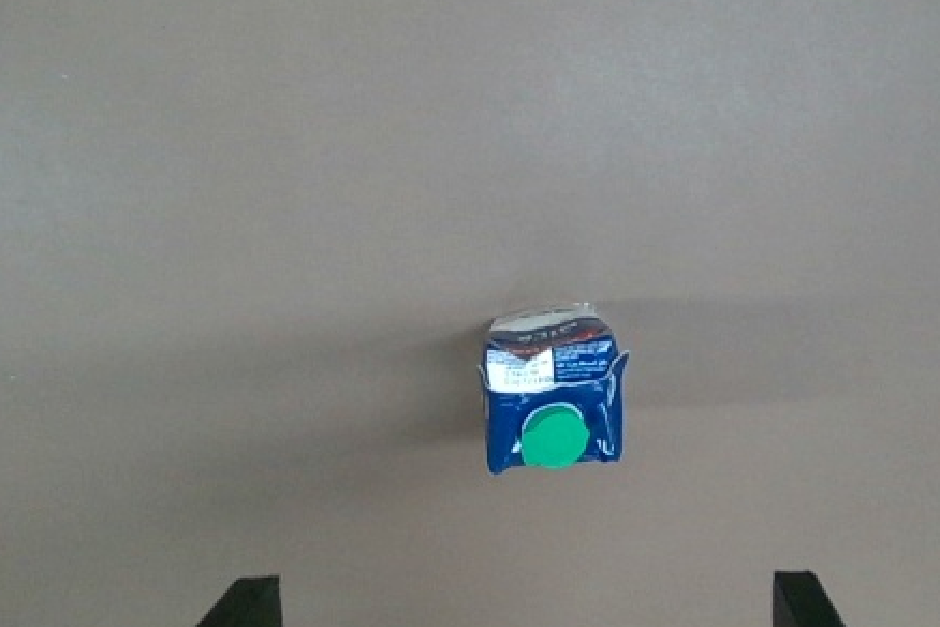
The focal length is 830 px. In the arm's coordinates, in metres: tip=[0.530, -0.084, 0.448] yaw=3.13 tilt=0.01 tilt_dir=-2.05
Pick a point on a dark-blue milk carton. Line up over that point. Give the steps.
Dark-blue milk carton: at (550, 361)
Going straight down, the gripper lands at: (554, 350)
Gap right in the image: about -0.002 m
Gap up in the image: about -0.005 m
Image right, in the arm's axes = (cos(yaw), sin(yaw)) = (cos(3.13), sin(3.13)) = (-1.000, 0.012)
Image up, in the arm's axes = (-sin(yaw), cos(yaw)) = (-0.012, -1.000)
Move = gap right * image right + gap up * image up = -0.002 * (-1.000, 0.012) + (-0.005) * (-0.012, -1.000) = (0.002, 0.005) m
New position = tip + move = (0.530, -0.084) + (0.002, 0.005) = (0.532, -0.079) m
Length of the move = sqrt(0.002^2 + 0.005^2) = 0.005 m
Lined up before the move (within 0.02 m)? 0.005 < 0.02, so yes
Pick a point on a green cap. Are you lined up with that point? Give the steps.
Green cap: at (556, 432)
Going straight down, the gripper lands at: (554, 350)
Gap right in the image: about 0.000 m
Gap up in the image: about -0.041 m
Image right, in the arm's axes = (cos(yaw), sin(yaw)) = (cos(3.13), sin(3.13)) = (-1.000, 0.012)
Image up, in the arm's axes = (-sin(yaw), cos(yaw)) = (-0.012, -1.000)
Move = gap right * image right + gap up * image up = 0.000 * (-1.000, 0.012) + (-0.041) * (-0.012, -1.000) = (0.000, 0.041) m
New position = tip + move = (0.530, -0.084) + (0.000, 0.041) = (0.530, -0.043) m
Length of the move = sqrt(0.000^2 + 0.041^2) = 0.041 m
Lined up (within 0.02 m)? 0.041 >= 0.02, so no
